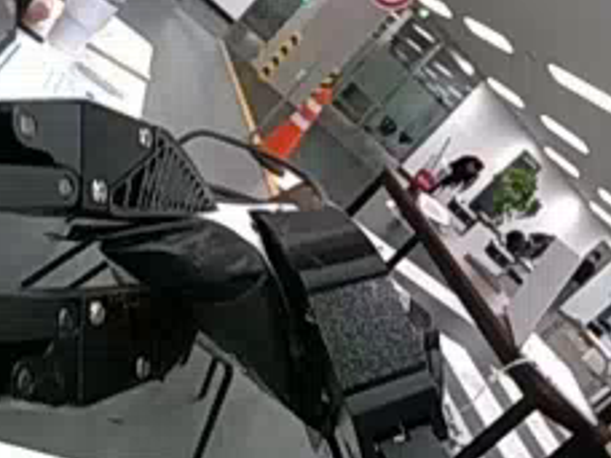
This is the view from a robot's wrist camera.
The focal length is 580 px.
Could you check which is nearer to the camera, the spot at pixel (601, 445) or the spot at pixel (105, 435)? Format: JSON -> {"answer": "spot at pixel (601, 445)"}
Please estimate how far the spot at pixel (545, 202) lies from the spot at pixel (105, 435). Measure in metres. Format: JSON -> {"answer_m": 6.26}
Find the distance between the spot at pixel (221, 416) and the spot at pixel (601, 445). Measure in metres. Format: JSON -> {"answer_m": 1.24}
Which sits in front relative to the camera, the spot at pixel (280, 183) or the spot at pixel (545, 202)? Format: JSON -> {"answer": "spot at pixel (280, 183)"}
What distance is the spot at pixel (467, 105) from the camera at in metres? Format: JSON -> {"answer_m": 7.00}
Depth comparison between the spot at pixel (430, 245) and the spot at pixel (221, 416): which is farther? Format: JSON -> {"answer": "spot at pixel (221, 416)"}
